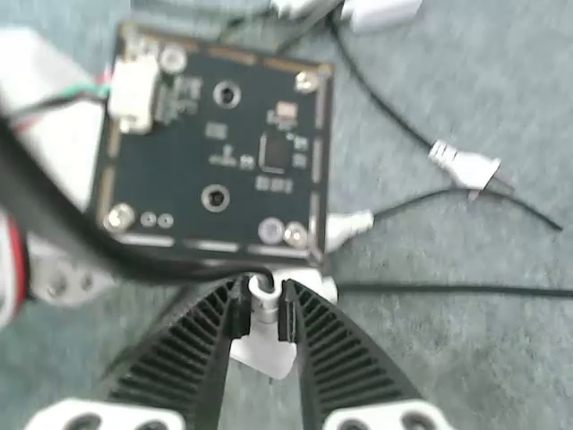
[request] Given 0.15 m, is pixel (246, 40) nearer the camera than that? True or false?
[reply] False.
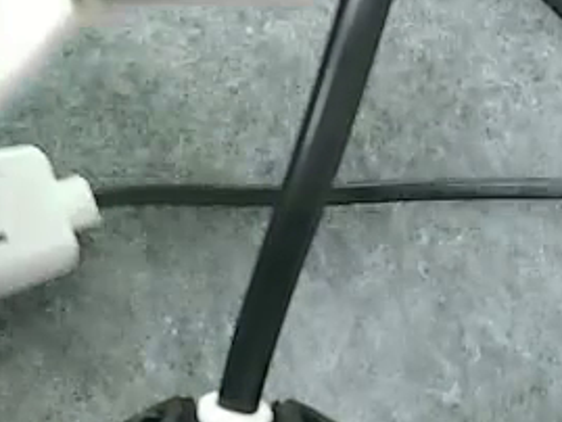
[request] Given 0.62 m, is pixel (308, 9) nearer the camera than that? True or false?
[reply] True.
